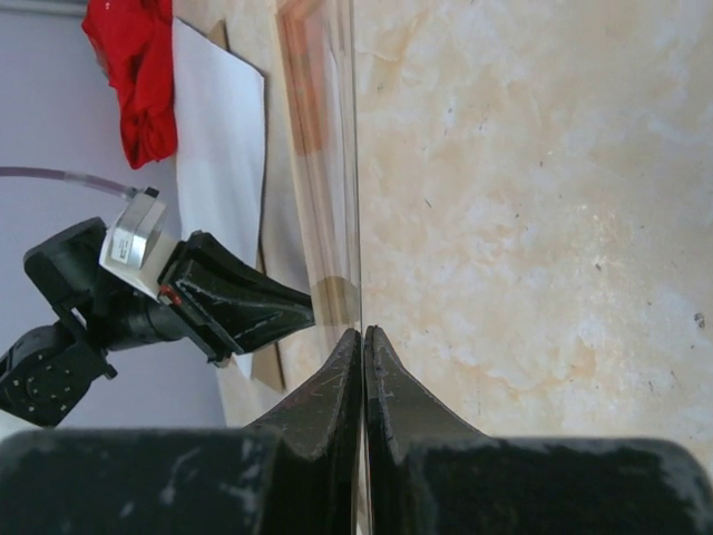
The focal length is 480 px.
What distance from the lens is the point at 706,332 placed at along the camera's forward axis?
0.574 ft

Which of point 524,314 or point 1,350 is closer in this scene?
point 524,314

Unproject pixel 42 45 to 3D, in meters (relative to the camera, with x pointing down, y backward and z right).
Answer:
(-0.325, -0.721, -0.458)

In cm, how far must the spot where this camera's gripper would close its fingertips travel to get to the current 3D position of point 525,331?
13.2

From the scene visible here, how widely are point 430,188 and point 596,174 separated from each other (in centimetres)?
10.6

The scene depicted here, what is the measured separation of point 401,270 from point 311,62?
0.18 metres

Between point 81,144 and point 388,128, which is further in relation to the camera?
point 81,144

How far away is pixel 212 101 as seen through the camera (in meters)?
0.56

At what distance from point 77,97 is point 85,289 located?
0.48 metres

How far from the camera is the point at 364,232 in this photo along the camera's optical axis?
0.36 m

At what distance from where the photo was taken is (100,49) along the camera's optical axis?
2.241ft

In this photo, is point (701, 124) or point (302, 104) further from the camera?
point (302, 104)

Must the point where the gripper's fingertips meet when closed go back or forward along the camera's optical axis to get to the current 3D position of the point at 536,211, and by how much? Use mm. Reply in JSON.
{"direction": "forward", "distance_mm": 81}

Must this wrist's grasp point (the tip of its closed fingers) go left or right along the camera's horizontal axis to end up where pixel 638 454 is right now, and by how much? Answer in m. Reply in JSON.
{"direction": "right", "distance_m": 0.016}

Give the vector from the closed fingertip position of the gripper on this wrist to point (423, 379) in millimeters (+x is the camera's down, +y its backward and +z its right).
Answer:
(56, -182, 44)

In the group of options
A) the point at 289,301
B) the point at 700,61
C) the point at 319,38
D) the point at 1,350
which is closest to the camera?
the point at 700,61

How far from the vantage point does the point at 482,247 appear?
0.862 feet

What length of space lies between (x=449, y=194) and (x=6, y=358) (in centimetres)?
39.6

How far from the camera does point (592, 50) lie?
0.632 feet

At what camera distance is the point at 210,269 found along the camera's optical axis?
1.328 ft

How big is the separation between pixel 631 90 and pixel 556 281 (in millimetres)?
89

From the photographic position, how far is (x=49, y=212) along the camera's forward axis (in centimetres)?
73.0

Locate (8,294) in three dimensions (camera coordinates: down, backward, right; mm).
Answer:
(39, -705, -497)

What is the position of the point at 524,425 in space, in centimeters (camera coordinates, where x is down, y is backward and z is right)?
(8.7, -26.1, 9.3)

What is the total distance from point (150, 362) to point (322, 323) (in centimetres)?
51.7

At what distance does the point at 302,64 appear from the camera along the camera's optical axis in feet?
1.24

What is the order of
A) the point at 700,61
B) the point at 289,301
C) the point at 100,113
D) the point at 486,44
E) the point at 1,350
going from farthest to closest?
the point at 100,113, the point at 1,350, the point at 289,301, the point at 486,44, the point at 700,61
